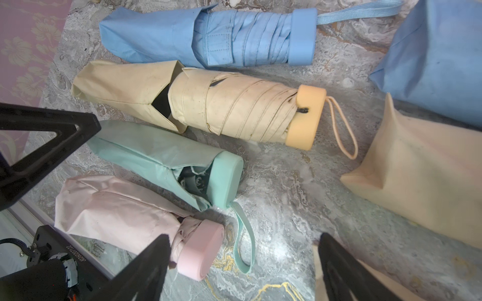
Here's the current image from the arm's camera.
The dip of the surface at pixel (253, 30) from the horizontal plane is 10 deg.
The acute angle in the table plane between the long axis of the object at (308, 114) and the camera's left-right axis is 17 deg.
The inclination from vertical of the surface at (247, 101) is 84 deg.
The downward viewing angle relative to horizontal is 71 deg.
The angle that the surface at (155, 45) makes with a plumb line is 34 deg.
